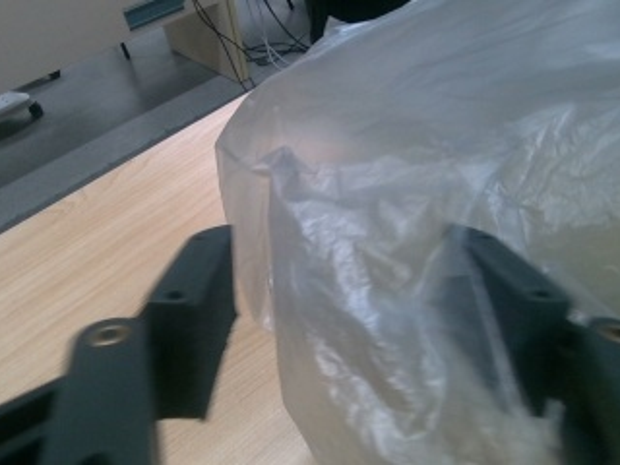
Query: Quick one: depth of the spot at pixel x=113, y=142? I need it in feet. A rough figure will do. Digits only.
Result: 5
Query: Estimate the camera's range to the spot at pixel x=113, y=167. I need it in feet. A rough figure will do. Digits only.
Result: 5
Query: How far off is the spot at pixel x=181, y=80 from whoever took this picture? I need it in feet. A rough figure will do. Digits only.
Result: 6
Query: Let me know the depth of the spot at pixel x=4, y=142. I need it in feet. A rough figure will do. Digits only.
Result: 5
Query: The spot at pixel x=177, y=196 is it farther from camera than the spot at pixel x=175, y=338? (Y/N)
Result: Y
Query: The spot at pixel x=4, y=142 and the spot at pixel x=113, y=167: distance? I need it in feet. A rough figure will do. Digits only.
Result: 2
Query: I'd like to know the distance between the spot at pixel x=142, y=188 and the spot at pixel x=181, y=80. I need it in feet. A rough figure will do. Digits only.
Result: 5
